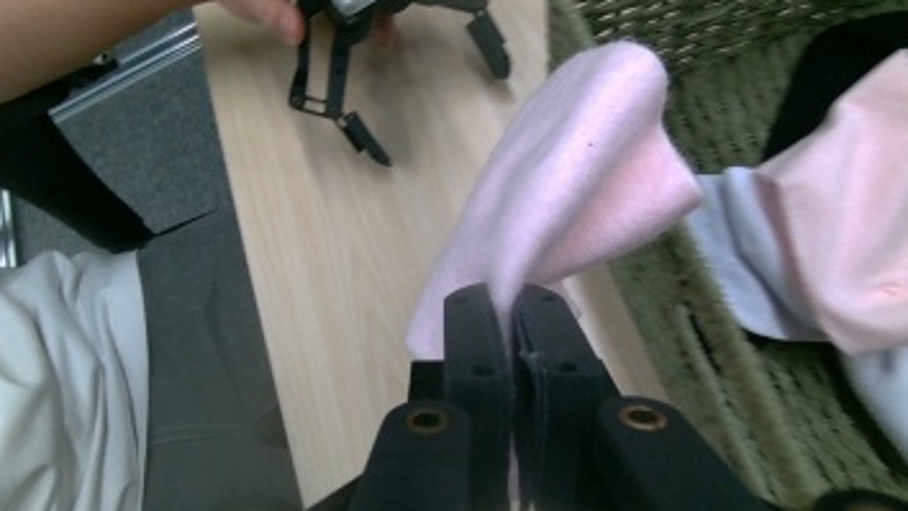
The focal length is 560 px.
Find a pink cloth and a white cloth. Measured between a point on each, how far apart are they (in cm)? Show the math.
Pink cloth: at (860, 201), depth ≈ 25.0 cm
White cloth: at (26, 340), depth ≈ 38.8 cm
Gap across the image ≈ 48.8 cm
Depth gap = 38.8 − 25.0 = 13.8 cm
Distance = √(gap across the image² + depth gap²) = √(48.8² + 13.8²) = 50.7 cm
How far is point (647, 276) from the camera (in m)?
0.25
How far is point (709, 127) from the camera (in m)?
0.32
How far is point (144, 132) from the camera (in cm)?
134.3
